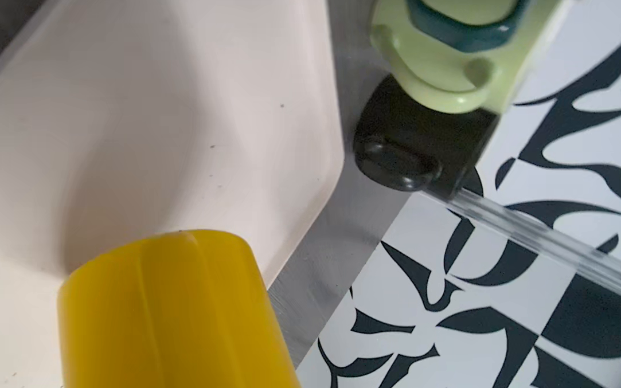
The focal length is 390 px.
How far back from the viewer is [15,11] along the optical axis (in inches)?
3.84

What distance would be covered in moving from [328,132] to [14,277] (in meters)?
0.238

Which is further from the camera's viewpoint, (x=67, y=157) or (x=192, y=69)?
(x=192, y=69)

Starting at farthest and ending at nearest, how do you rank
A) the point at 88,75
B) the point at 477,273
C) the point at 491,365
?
the point at 477,273, the point at 491,365, the point at 88,75

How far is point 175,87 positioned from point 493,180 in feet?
2.394

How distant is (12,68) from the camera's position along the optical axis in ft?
0.319

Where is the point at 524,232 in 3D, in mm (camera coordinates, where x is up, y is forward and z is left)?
(-73, 811, -383)

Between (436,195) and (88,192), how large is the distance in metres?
0.304

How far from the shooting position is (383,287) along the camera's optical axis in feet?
2.673

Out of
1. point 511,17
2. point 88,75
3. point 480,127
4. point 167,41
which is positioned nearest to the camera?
point 88,75

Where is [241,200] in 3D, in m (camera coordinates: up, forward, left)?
(-0.004, 0.252, 0.046)

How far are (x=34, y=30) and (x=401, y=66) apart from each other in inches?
8.75

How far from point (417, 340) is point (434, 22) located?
679 mm

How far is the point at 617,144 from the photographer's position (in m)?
0.595

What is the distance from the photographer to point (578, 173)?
2.193 feet

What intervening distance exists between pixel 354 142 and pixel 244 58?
20.5 centimetres

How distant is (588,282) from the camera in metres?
0.781

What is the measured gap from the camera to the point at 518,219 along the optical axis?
819 mm

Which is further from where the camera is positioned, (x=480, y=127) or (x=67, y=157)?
(x=480, y=127)

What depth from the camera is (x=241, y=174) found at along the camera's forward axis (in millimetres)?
236

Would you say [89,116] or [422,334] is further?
[422,334]

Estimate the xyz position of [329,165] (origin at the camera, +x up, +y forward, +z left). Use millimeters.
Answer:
(22, 350, -14)

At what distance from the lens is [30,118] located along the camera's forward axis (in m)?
0.109
